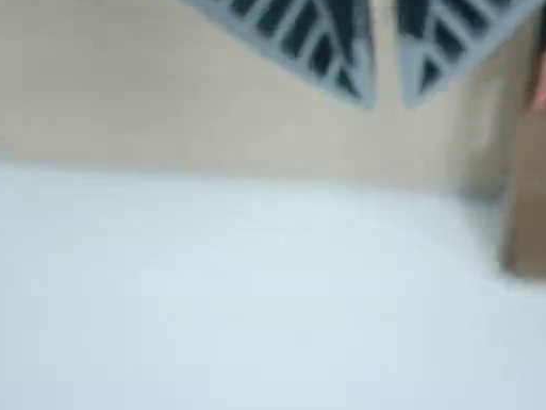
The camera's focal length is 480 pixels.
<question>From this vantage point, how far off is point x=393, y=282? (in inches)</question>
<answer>18.6in</answer>
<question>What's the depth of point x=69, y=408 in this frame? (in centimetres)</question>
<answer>42.5cm</answer>
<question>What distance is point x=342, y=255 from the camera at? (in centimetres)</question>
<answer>50.0cm</answer>
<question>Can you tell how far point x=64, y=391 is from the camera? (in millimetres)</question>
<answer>435mm</answer>
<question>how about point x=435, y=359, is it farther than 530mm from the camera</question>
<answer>no</answer>
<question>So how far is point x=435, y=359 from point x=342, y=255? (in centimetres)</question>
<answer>13.3cm</answer>
